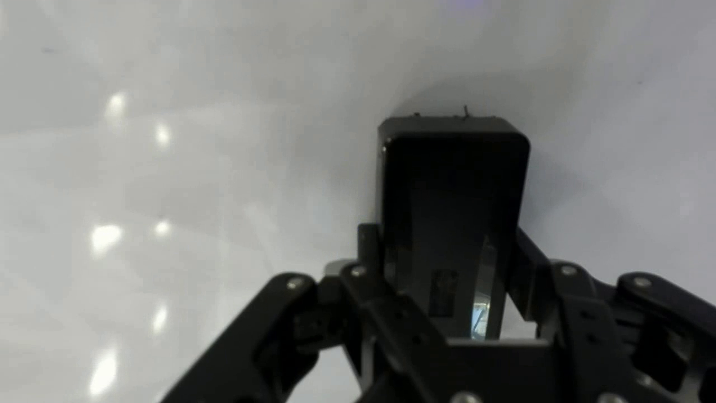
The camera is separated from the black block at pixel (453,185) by one hundred thirty-nine millimetres.
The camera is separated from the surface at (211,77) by one hundred forty-three millimetres.
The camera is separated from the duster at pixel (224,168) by one hundred fifty-six millimetres.
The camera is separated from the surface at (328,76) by one hundred forty-nine millimetres.
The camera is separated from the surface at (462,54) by one hundred fifty-two millimetres.
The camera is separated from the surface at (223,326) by one hundred eighty-three millimetres.
